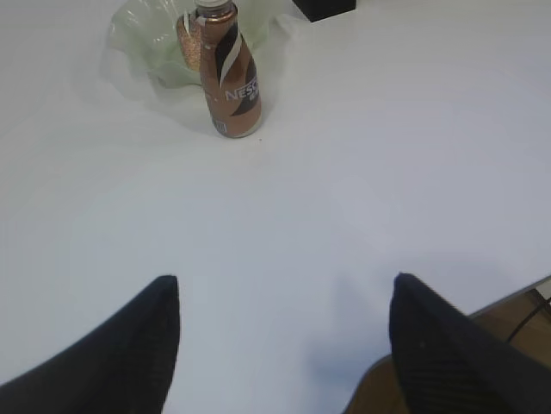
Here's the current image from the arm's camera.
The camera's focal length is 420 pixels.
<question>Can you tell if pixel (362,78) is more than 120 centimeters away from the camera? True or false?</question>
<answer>False.</answer>
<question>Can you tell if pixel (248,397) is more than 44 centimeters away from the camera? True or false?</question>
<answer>False.</answer>
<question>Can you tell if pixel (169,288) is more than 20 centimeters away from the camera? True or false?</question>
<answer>False.</answer>
